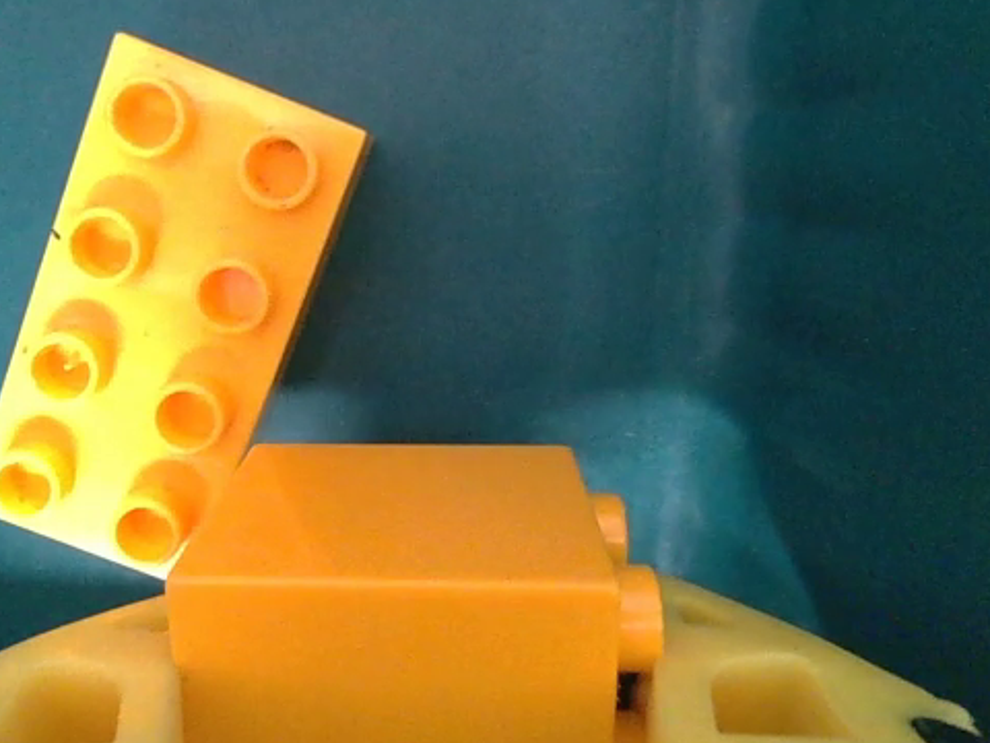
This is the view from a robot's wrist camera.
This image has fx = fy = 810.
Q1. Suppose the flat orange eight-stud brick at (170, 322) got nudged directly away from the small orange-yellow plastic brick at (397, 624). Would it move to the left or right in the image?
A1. left

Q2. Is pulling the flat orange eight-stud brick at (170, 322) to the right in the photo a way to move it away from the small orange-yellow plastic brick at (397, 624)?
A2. no

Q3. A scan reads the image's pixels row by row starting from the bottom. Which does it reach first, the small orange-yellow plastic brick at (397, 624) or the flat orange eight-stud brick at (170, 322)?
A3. the small orange-yellow plastic brick

